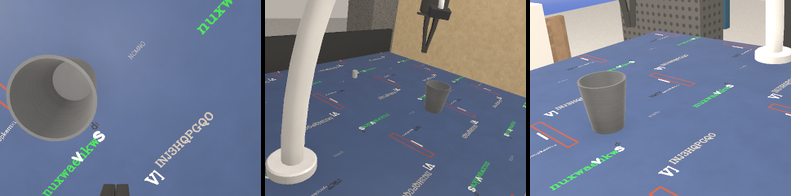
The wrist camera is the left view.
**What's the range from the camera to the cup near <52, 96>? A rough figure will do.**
11 inches

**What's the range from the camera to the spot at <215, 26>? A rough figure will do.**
11 inches

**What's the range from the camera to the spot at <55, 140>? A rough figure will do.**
9 inches

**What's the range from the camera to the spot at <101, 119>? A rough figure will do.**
12 inches

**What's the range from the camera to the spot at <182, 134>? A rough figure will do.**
12 inches

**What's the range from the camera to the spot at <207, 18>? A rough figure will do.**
11 inches

